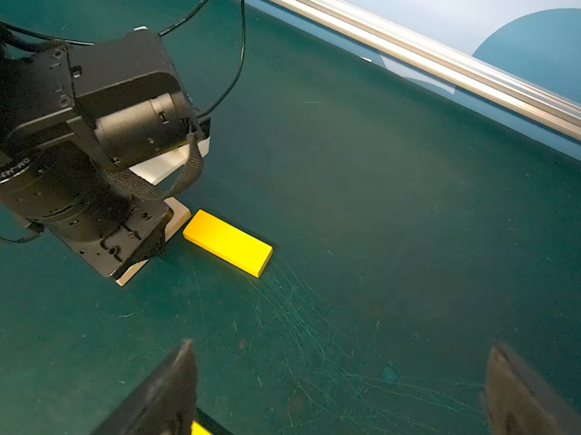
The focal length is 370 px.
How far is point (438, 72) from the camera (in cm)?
52.6
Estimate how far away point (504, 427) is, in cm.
8.9
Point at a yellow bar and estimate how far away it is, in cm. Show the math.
Location: (209, 231)
Edge pixels: (190, 222), (266, 263)
Apparent span = sqrt((266 - 190)^2 + (263 - 222)^2) = 86 px
Physical span ≈ 9.4 cm
Distance = focal length * physical span / apparent span = 370 * 9.4 / 86 = 40.4 cm
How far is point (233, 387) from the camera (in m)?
0.331
